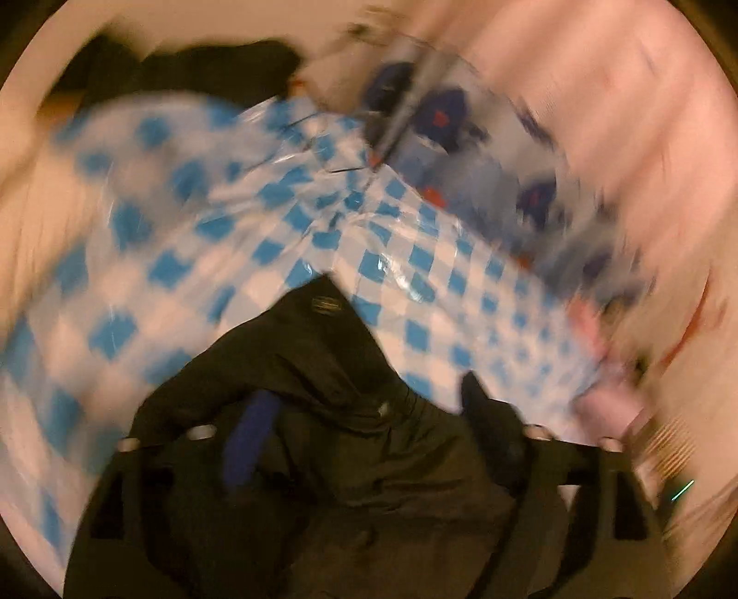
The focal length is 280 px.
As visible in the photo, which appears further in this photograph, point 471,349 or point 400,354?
point 471,349

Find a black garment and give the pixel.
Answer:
(331,367)

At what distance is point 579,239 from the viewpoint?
37.25 inches

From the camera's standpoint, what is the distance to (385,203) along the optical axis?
67.0 centimetres

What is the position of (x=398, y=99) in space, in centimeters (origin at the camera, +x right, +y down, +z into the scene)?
(10.3, -64.8, 74.1)

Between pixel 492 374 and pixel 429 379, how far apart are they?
7.01 inches

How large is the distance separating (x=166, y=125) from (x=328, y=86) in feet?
2.197

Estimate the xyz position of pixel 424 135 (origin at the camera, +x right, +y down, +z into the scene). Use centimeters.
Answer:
(18.6, -53.6, 79.4)

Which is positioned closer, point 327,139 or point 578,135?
point 327,139

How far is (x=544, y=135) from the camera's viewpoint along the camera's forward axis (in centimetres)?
72.1

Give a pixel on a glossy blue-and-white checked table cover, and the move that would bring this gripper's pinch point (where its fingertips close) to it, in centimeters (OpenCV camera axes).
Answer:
[193, 257], offset (-22.4, -9.3, 18.8)

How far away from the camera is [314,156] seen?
50.0 cm

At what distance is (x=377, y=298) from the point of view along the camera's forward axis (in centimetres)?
49.7

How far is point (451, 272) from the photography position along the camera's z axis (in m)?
0.656

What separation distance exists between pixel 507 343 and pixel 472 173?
594 mm

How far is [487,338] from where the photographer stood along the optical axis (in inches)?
23.41

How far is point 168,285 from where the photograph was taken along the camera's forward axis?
276 millimetres

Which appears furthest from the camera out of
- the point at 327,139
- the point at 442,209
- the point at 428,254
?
the point at 442,209

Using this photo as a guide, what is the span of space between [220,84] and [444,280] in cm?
59.3
